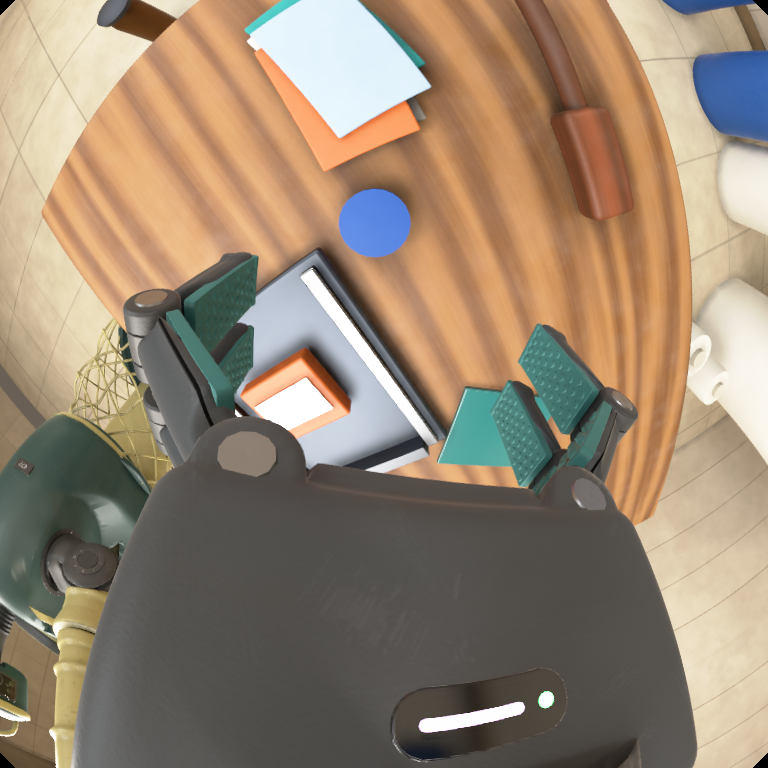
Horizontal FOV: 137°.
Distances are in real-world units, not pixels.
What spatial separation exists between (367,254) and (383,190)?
0.05 m

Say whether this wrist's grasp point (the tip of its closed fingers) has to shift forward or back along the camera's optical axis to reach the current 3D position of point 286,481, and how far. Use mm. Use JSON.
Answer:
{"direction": "back", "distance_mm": 91}

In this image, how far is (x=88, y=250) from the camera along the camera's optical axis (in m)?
0.23

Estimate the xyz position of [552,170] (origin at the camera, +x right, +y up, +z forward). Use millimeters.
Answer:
(147, 186, 210)

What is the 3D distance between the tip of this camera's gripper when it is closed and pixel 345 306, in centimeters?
16.4

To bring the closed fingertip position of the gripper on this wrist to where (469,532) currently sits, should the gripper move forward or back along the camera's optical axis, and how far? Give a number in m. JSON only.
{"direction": "back", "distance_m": 0.093}

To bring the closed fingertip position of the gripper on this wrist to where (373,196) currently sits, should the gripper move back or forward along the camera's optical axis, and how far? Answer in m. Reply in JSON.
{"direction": "forward", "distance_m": 0.086}

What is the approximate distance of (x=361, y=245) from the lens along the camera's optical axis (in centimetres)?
23.8

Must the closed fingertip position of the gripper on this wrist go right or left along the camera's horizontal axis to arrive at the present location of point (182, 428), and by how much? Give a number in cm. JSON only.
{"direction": "left", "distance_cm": 3.6}

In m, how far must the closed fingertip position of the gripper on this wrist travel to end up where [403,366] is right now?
0.20

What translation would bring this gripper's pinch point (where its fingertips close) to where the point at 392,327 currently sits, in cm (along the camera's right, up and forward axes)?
(0.5, 3.8, 17.9)

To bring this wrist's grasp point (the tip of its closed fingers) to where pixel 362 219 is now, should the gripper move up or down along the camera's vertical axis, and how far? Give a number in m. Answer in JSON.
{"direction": "up", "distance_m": 0.109}

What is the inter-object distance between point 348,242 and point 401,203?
0.05m

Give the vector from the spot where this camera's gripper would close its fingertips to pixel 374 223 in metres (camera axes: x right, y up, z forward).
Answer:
(-0.010, 0.107, 0.098)

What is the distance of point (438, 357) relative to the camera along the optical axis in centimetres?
32.8

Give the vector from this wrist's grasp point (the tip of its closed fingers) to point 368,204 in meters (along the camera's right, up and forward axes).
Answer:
(-0.015, 0.119, 0.089)

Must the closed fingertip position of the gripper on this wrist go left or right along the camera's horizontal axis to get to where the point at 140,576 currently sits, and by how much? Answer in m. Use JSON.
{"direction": "left", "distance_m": 0.026}

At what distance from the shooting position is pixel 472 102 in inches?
7.10

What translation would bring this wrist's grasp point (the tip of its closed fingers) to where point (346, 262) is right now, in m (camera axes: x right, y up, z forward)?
(-0.036, 0.090, 0.140)

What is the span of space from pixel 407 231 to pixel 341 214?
0.05 m
